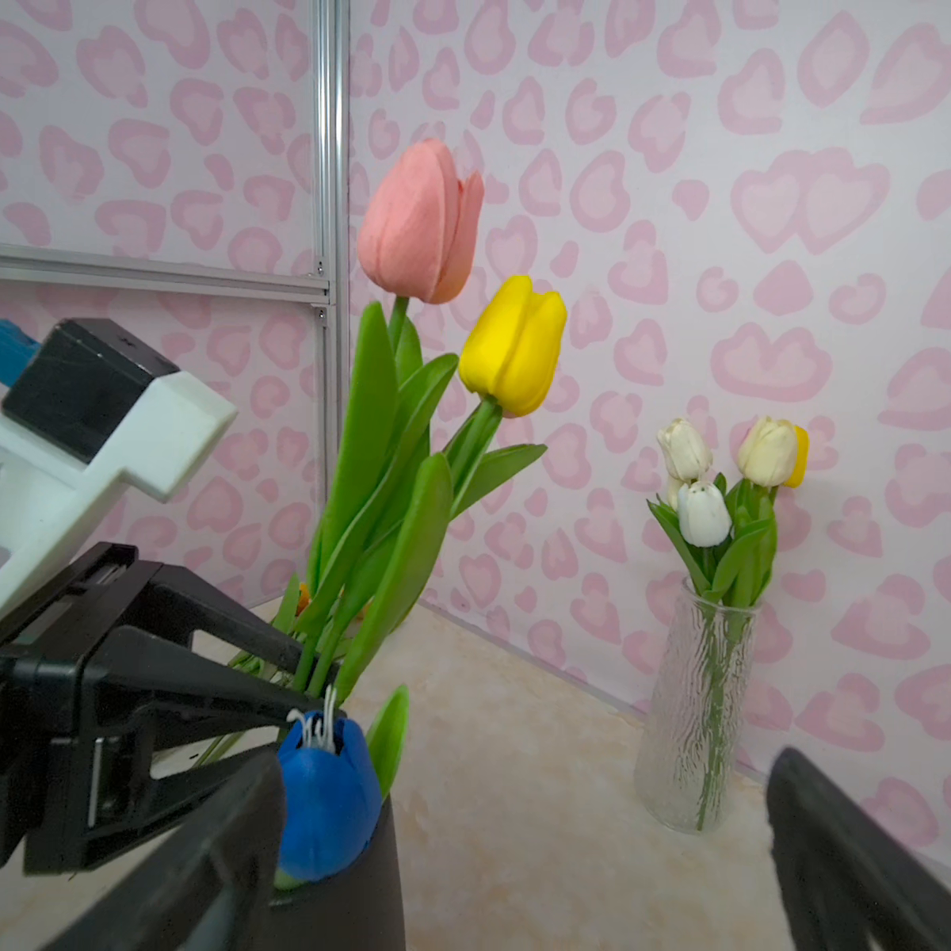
Is the leaf at (425, 523) misaligned with the gripper's forward direction by a distance of more than 0.4 inches? (yes/no)
yes

Determine whether the gripper fingers lie to the left or right of the black vase at (340, 913) in image coordinates.
right

vertically in the picture, does the leaf at (425, 523) go down or up to reach the black vase at (340, 913)?
down

